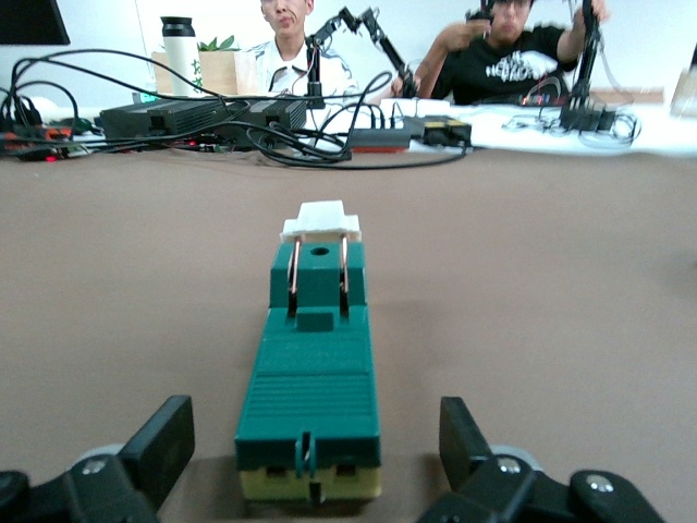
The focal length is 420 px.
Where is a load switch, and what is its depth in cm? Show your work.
Pixel: (314, 376)
Edge pixels: (255, 357), (372, 350)
Apparent span = sqrt((372 - 255)**2 + (357 - 350)**2) = 117 px
Real span ~ 4.2 cm
Depth = focal length * real span / apparent span = 420 * 4.2 / 117 = 15.1 cm
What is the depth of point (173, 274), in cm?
27.5
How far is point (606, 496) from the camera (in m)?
0.093
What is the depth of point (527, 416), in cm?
16.4
